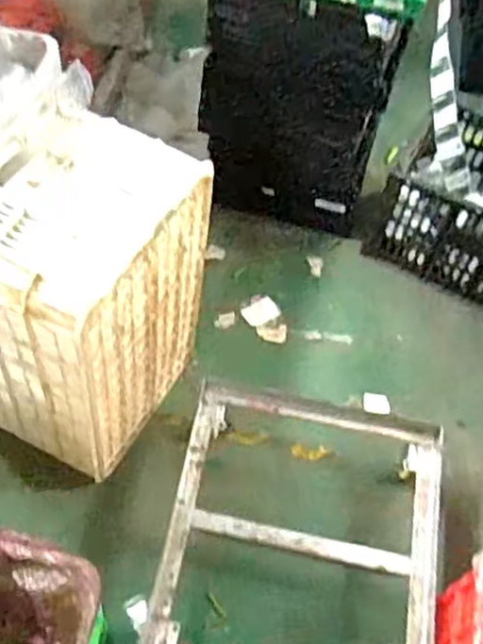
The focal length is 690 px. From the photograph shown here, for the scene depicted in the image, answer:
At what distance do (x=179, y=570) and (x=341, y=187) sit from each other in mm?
1109

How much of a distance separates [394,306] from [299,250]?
0.292m

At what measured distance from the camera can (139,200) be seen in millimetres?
1128

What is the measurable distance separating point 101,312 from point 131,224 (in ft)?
0.515

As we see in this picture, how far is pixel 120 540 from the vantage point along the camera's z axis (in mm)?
1372

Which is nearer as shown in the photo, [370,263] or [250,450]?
[250,450]

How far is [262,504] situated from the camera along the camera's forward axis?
60.59 inches

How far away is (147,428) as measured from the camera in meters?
1.523

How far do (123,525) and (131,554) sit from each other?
0.071 m

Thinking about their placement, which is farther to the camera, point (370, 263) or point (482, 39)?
point (482, 39)

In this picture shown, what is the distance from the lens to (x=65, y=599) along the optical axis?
100.0cm

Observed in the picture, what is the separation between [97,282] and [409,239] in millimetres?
1086

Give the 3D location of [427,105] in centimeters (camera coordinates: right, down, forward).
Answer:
(47.4, -54.8, 192.5)

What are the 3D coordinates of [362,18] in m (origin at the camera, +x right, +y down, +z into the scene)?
(0.247, -0.627, 1.578)

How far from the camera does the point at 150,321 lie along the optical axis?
1.250 m

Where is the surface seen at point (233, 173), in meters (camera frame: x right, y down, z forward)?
(-0.029, -0.391, 1.927)

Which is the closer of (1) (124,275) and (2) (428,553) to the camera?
(1) (124,275)

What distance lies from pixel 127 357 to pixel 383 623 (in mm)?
706

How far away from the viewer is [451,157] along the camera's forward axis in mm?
1992

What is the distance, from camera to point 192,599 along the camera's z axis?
1298 millimetres

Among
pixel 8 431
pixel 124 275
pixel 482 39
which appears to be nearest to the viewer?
pixel 124 275

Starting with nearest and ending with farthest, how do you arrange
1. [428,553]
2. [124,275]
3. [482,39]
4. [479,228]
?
[124,275] → [428,553] → [479,228] → [482,39]

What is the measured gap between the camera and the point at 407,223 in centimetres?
186.3
